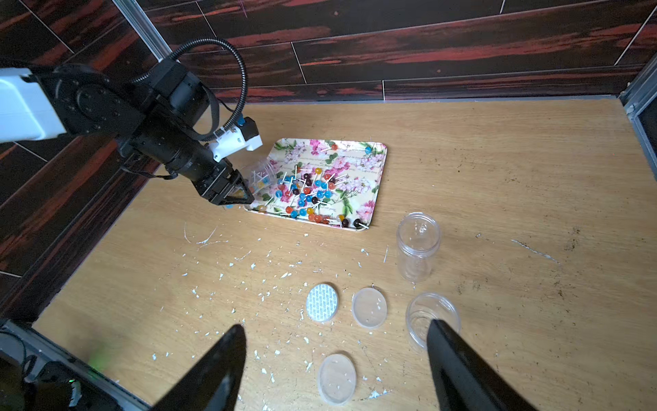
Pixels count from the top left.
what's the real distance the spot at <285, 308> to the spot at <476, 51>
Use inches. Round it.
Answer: 24 in
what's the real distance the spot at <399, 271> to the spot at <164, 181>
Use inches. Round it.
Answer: 27 in
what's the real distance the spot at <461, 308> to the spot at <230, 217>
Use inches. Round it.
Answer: 19 in
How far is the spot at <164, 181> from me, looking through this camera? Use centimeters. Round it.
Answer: 66 cm
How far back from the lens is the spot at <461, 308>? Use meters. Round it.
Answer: 0.33 m
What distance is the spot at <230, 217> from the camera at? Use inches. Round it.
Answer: 21 in
